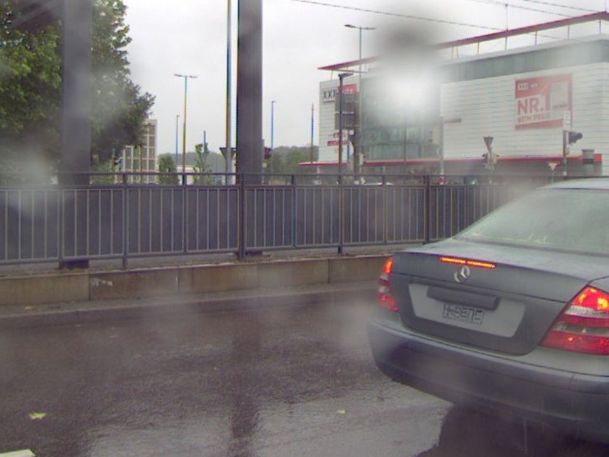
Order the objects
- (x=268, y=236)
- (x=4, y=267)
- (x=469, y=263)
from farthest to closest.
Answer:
(x=268, y=236) > (x=4, y=267) > (x=469, y=263)

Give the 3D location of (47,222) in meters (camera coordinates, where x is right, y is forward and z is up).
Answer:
(-2.54, 7.94, 0.05)

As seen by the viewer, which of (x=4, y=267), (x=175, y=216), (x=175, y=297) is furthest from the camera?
(x=175, y=216)

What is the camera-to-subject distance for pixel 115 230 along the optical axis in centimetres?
835

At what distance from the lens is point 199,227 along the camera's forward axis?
8.93 metres

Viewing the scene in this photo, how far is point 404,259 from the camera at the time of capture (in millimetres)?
4273

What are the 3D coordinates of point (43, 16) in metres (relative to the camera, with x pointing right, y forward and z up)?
(-2.95, 8.96, 2.30)

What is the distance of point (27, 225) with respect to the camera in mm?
7773

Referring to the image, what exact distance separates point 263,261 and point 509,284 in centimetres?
567

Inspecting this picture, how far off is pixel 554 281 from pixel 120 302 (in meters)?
5.05

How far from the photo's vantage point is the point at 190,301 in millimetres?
8257

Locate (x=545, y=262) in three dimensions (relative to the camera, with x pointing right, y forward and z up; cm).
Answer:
(108, 387, -14)

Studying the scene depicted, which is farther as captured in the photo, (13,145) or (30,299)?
(13,145)

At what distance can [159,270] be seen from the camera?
28.1ft

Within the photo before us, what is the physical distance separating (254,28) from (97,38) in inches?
1153

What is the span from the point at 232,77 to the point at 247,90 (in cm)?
24

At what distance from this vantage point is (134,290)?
838cm

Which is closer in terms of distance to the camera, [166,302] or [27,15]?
[166,302]

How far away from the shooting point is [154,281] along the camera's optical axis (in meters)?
8.52

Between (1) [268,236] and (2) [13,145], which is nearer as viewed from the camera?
(1) [268,236]

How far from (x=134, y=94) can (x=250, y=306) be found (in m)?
52.7

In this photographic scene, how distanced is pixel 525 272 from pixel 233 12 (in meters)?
6.65

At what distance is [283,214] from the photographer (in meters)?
9.66
